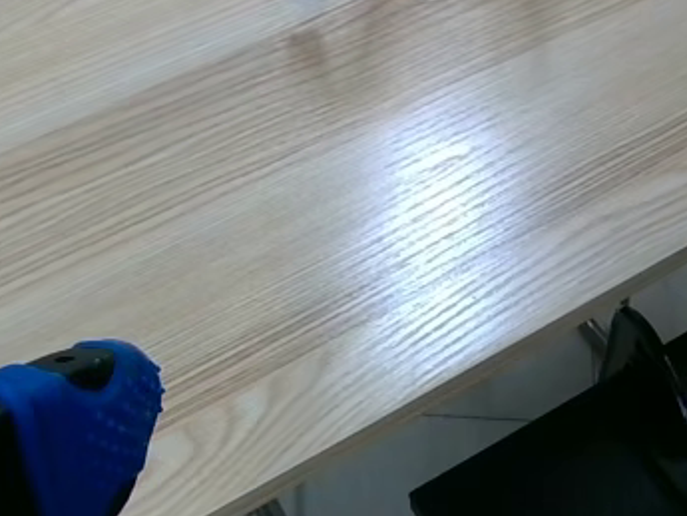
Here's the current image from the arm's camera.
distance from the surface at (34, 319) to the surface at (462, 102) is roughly 20.2 cm
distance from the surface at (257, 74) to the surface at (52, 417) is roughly 30.7 cm
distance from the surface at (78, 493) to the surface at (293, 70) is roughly 30.6 cm
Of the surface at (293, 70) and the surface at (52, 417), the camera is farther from the surface at (293, 70).
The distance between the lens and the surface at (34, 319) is 31.4 cm.
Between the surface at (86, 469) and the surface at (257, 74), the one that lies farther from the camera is the surface at (257, 74).
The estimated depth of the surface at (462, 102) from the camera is 35.6 cm.
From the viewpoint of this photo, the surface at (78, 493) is 9.5 cm away.
